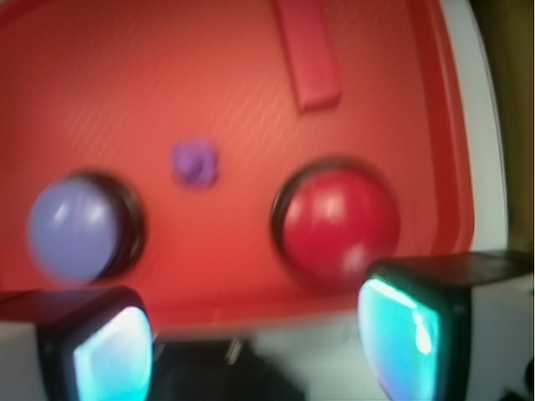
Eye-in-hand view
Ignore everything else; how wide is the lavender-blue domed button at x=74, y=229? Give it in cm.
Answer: Roughly 8 centimeters.
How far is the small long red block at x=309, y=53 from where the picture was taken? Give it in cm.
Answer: Roughly 18 centimeters.
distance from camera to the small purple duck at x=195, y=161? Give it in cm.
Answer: Roughly 18 centimeters.
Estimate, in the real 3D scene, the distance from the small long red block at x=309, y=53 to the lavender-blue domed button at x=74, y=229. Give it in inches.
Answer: Roughly 8 inches.
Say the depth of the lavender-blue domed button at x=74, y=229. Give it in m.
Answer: Roughly 0.18 meters.
